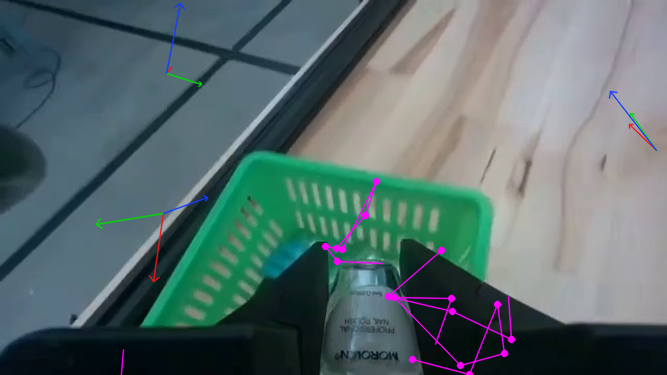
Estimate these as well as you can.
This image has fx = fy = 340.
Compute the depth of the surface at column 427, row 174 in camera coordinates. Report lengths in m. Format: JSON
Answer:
{"answer_m": 0.215}
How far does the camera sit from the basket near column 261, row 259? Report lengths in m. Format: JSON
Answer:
{"answer_m": 0.184}
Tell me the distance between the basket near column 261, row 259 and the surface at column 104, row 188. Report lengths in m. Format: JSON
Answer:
{"answer_m": 1.682}
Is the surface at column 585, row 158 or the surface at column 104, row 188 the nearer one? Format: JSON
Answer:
{"answer": "surface at column 585, row 158"}
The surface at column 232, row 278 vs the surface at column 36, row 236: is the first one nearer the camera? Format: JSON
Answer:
{"answer": true}
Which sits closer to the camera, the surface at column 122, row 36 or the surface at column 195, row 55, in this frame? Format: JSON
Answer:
{"answer": "surface at column 195, row 55"}
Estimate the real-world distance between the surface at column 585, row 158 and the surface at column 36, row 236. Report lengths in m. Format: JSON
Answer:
{"answer_m": 1.902}
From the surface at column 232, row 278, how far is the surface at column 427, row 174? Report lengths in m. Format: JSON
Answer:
{"answer_m": 0.131}
